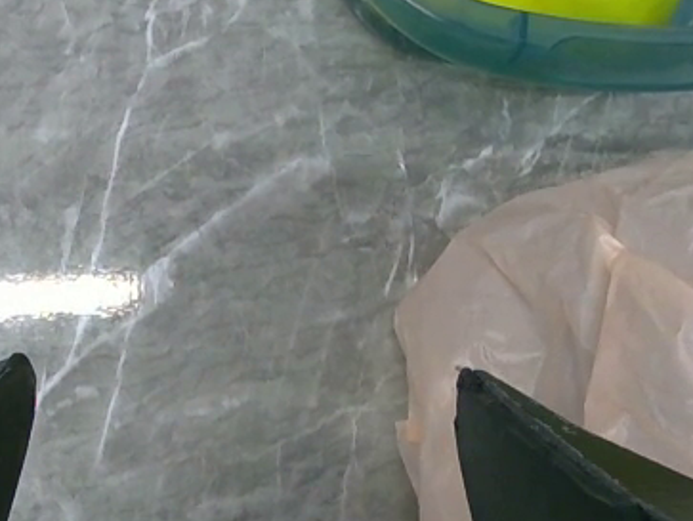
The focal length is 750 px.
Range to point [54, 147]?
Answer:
Approx. 30.8 cm.
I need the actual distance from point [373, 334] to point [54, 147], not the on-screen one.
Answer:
Approx. 15.8 cm.
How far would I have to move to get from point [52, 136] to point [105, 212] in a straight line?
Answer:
Approx. 4.0 cm.
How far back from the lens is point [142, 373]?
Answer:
Approx. 30.2 cm.
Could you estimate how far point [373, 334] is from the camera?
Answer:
Approx. 32.9 cm.
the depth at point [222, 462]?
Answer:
Approx. 30.4 cm.
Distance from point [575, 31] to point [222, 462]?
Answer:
Approx. 21.3 cm.
